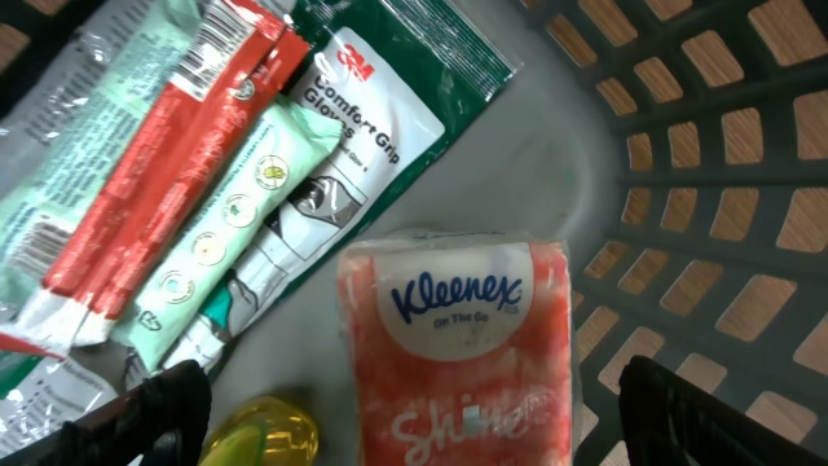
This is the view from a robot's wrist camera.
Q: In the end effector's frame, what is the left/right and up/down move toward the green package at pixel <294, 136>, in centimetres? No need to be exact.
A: 4 cm to the left, 4 cm up
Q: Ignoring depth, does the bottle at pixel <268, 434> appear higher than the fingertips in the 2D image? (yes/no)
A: no
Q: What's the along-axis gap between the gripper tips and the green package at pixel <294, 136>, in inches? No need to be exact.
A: approximately 3 in
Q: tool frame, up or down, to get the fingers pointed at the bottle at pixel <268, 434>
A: down
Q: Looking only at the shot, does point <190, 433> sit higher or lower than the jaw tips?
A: lower
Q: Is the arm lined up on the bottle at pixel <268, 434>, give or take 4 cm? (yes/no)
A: no
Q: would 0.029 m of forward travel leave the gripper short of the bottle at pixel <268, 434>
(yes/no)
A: yes
